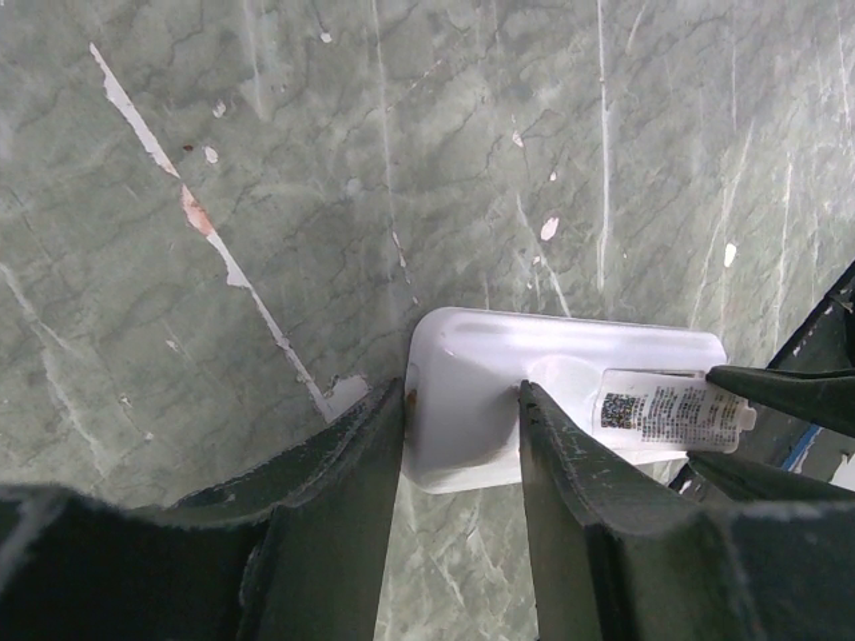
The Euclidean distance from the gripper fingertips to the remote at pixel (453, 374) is 0.5 centimetres.
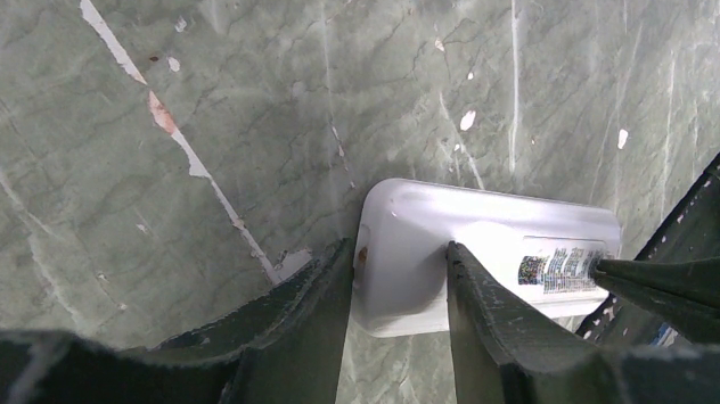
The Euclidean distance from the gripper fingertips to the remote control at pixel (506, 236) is 4.1 centimetres.
